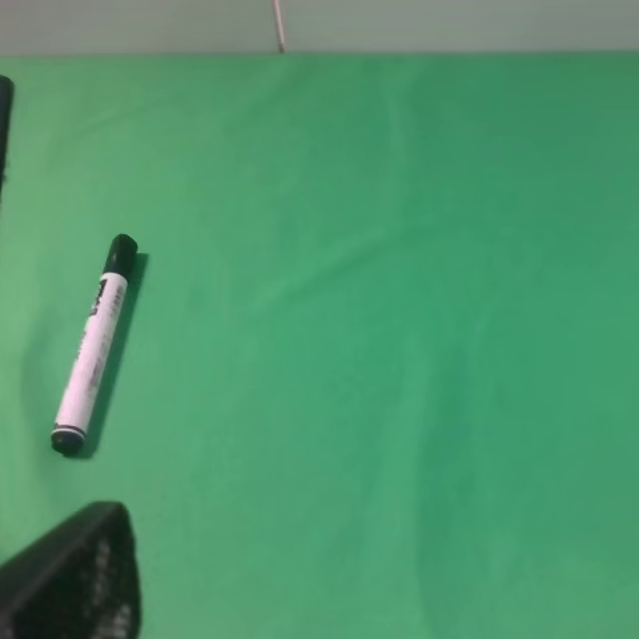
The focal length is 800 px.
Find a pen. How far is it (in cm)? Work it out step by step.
Pixel: (95, 344)
Edge pixels: (80, 341), (110, 349)
Size in pixels = √((110 − 80)² + (349 − 341)²) = 31 px
Actual size ≈ 1.6 cm
Depth = focal length × actual size / size in pixels = 800 × 1.6 / 31 = 41.3 cm
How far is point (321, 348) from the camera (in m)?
0.453
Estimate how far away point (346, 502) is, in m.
0.389
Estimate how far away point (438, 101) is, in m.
0.613
